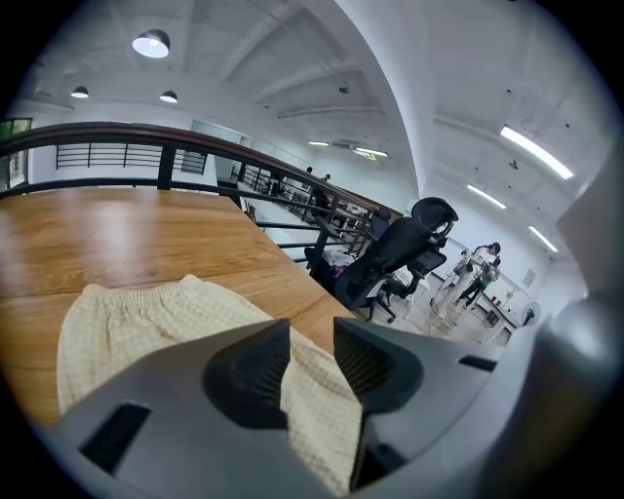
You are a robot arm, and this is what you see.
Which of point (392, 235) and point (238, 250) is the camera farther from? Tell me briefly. Point (392, 235), I'd say.
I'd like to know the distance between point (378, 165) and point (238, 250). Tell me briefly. Around 259.0 in, point to point.
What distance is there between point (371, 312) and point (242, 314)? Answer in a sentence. They're about 55.0 in apart.
